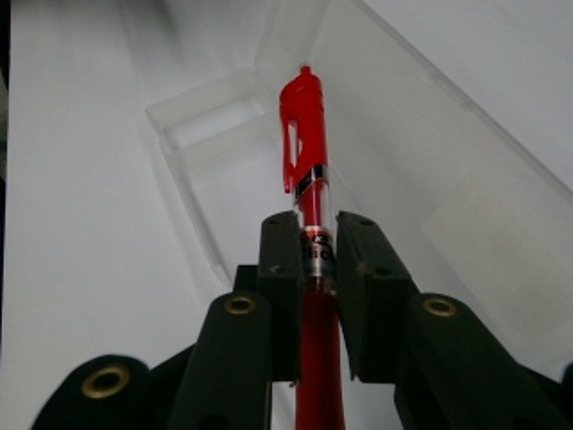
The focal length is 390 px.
Prompt: Is pixel [142, 303] in front of the red pen located at [305, 153], as seen from the camera? Reply YES or NO.
Response: NO

Prompt: Does the camera see pixel [138, 312] from a shorter distance than pixel [296, 301]? Reply YES or NO.
Response: NO

Prompt: Relative to the camera, is pixel [17, 90] nearer than pixel [110, 214]? Reply YES or NO.
Response: NO

Prompt: How far are the red pen located at [305, 153] and pixel [142, 303] from each other?
Response: approximately 13.1 cm

Prompt: Along the viewing direction, how far away is pixel [27, 208]?
Response: approximately 22.4 cm

Prompt: What distance is pixel [348, 176] from the camera at?
Response: approximately 21.9 cm

